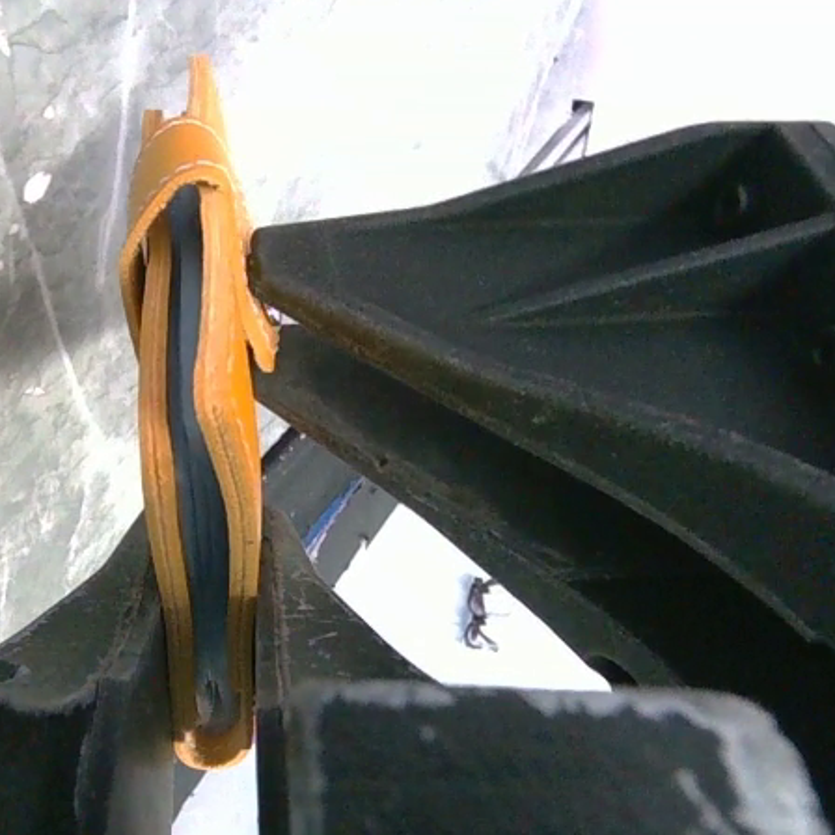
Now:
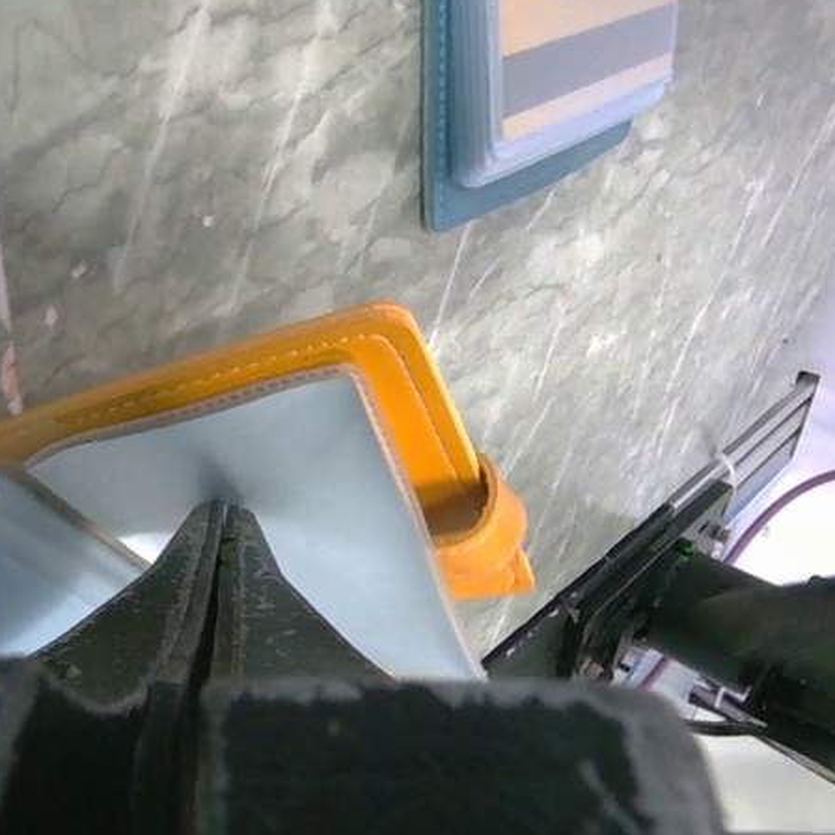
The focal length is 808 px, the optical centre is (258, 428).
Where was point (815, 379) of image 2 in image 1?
[589, 106]
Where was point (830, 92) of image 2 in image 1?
out of view
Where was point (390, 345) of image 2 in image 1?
moved
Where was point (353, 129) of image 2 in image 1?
out of view
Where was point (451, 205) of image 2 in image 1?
out of view
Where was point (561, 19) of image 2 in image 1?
out of view
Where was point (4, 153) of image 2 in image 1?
out of view
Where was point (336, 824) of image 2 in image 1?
on the gripper
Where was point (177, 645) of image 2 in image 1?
on the gripper
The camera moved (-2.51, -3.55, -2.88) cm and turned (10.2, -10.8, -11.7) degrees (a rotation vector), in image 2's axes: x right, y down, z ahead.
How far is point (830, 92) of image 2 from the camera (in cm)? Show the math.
Match in image 1: out of view, so can't triangulate
Depth by eye ~ 39.4 cm
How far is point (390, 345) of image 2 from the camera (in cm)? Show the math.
Match in image 1: it moved, so can't triangulate
Depth by eye ~ 11.4 cm
